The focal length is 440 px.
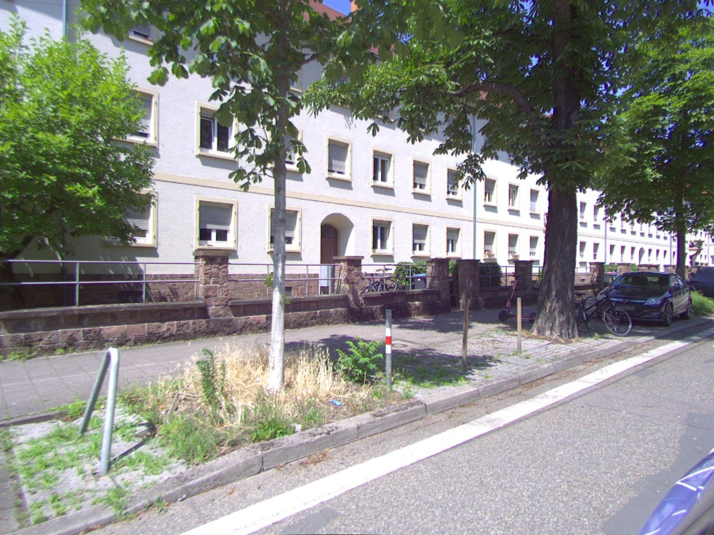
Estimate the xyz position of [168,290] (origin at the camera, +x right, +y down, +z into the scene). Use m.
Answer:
(-5.92, 0.71, 13.63)

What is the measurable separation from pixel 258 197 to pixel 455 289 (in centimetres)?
758

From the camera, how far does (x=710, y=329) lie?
11.4 m

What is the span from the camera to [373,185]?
19709mm

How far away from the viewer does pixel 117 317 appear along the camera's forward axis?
722 cm

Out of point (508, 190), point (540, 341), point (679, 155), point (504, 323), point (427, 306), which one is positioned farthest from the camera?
point (508, 190)

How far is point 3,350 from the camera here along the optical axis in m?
6.14

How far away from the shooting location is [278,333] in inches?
342

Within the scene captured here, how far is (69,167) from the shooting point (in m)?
7.84

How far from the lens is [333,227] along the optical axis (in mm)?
19316

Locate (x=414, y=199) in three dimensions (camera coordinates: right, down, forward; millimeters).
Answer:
(2745, -3178, 21589)

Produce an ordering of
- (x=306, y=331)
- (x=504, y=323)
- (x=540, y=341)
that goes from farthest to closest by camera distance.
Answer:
1. (x=504, y=323)
2. (x=306, y=331)
3. (x=540, y=341)

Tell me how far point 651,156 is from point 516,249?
43.1 ft

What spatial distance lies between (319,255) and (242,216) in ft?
11.9

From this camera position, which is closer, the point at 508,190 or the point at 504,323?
the point at 504,323

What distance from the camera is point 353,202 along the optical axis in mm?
18892

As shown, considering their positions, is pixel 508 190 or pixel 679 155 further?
pixel 508 190

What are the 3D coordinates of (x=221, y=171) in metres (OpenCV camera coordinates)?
(-4.64, -3.15, 14.84)

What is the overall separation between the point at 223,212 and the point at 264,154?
11136 millimetres

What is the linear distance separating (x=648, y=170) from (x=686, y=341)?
27.5 feet

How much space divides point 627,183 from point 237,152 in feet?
54.7

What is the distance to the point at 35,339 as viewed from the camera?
6406 millimetres

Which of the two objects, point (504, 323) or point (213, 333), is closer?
point (213, 333)
